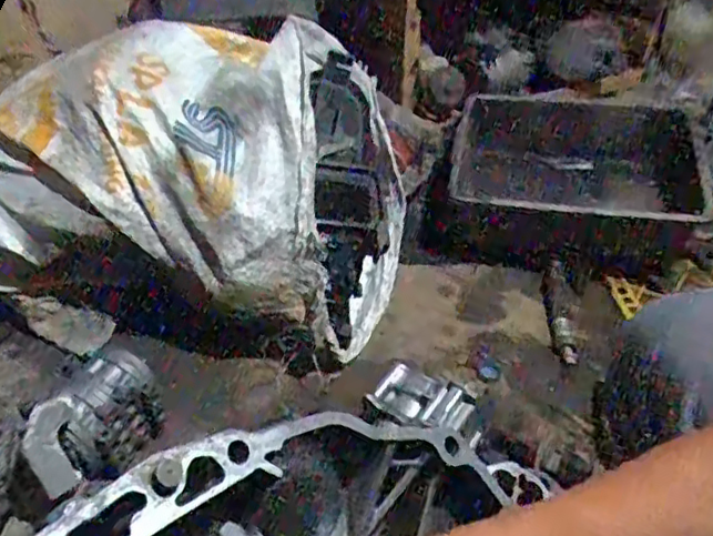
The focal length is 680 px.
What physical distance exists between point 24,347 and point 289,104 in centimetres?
51.3

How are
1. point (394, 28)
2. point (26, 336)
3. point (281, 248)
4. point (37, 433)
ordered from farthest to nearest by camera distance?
1. point (394, 28)
2. point (26, 336)
3. point (281, 248)
4. point (37, 433)

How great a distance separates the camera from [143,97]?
2.816ft

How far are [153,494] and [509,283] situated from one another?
825 mm

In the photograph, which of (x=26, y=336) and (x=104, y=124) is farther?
(x=26, y=336)

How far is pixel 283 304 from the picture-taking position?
89.2cm

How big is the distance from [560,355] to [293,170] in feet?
1.625

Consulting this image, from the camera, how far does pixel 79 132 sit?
85.8 centimetres

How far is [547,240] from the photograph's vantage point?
1.037m

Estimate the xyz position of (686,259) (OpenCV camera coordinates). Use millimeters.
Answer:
(479, -13, 1007)

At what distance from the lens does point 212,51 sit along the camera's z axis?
2.996 ft

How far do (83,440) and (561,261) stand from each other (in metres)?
0.717

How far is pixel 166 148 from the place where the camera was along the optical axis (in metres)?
0.857

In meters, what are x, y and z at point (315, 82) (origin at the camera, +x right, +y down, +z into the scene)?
(-0.059, -0.264, 0.968)

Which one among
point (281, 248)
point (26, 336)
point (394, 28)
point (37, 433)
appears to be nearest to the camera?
point (37, 433)

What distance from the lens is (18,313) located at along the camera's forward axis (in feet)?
3.138

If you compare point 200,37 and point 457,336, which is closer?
point 200,37

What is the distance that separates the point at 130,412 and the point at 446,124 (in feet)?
2.172

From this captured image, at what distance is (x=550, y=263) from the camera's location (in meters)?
1.059

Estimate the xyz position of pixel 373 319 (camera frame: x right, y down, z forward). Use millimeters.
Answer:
(24, 76, 1014)

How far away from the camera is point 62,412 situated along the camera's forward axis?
76.7 centimetres

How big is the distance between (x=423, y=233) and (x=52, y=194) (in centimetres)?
56.4
